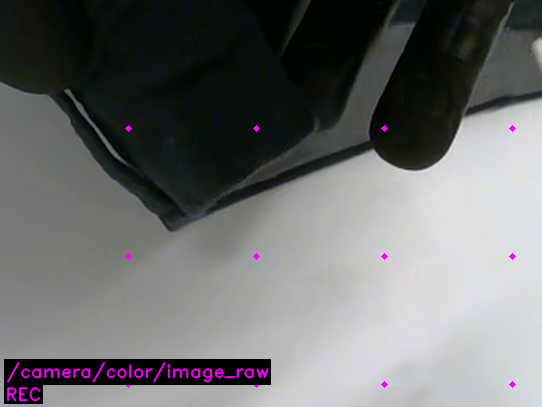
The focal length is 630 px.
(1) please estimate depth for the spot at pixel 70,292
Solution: 17.3 cm
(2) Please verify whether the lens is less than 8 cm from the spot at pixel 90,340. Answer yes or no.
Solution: No
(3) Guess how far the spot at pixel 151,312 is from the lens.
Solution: 18.3 cm
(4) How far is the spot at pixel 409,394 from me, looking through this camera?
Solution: 22.4 cm
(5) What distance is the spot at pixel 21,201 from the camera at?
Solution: 16.9 cm
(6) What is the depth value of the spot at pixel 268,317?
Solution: 20.1 cm
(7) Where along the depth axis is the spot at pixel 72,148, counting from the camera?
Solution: 17.8 cm
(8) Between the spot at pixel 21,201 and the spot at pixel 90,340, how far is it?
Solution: 4.3 cm
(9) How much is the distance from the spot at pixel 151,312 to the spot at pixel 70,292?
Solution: 2.4 cm
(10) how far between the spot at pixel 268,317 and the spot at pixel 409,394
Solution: 6.0 cm
